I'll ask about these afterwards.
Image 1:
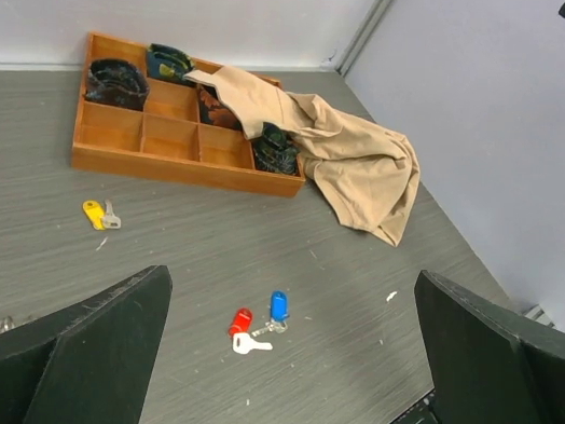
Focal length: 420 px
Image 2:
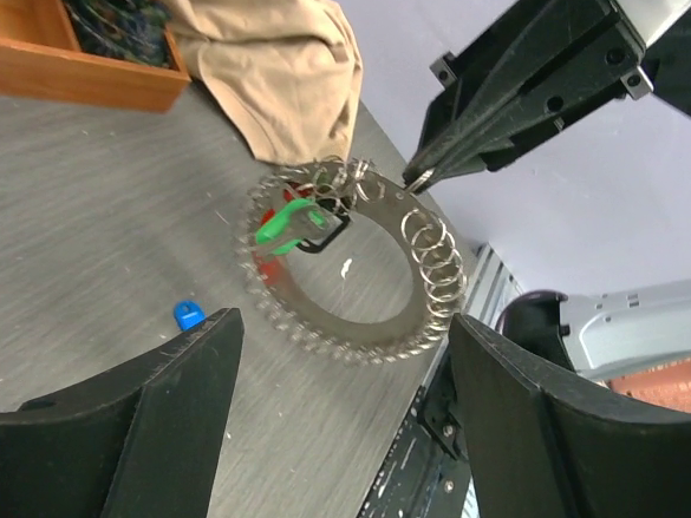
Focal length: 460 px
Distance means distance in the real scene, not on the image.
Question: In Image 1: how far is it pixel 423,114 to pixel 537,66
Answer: 25.2 cm.

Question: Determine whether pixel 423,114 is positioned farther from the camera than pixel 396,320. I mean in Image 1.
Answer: Yes.

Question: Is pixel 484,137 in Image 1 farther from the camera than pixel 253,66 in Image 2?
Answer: Yes.

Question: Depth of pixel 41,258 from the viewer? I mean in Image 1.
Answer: 50.7 cm.

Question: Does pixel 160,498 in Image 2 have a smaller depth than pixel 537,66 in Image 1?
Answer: Yes.

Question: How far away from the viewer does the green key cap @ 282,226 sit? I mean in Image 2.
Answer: 24.3 cm.

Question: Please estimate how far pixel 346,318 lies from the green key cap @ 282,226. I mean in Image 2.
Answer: 25.0 cm.

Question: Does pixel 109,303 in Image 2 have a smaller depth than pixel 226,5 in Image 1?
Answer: Yes.

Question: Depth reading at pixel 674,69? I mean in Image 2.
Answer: 27.4 cm.

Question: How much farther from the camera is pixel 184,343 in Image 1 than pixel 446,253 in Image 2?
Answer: 26.8 cm.

